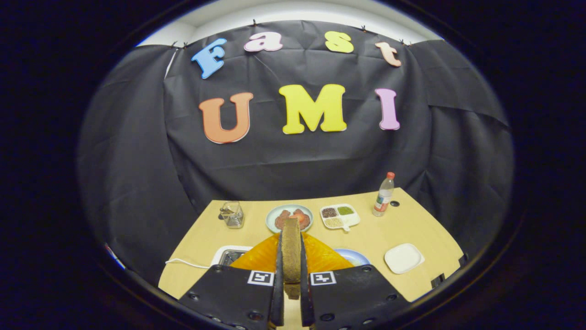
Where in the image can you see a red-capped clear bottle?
(384, 195)

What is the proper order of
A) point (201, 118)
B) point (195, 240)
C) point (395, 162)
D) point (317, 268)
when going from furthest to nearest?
point (395, 162) → point (201, 118) → point (195, 240) → point (317, 268)

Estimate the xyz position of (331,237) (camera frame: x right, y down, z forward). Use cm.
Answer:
(13.1, 30.3, 50.0)

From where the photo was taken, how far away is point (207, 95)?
0.632 m

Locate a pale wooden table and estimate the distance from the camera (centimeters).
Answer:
(389,229), 47.7 centimeters

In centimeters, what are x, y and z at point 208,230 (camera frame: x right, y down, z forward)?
(-40.5, 32.4, 52.0)

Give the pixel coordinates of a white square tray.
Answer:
(404, 258)

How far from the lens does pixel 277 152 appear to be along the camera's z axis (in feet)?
2.638

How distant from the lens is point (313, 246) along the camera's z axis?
0.106m

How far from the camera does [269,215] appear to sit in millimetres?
630

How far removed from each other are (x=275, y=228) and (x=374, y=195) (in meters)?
0.571

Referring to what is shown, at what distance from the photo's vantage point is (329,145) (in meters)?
0.812

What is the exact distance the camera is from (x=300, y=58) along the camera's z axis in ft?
1.993

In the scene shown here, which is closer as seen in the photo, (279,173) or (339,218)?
(339,218)

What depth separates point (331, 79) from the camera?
0.672m

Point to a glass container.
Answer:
(232, 214)

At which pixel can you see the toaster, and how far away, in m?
(231,256), 0.253 m

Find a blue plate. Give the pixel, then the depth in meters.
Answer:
(353,257), 0.368 meters

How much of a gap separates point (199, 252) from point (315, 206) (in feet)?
1.977

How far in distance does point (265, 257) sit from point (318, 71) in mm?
909

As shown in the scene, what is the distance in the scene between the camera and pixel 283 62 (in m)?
0.613

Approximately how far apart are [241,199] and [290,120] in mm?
618

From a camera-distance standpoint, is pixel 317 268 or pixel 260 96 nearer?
pixel 317 268
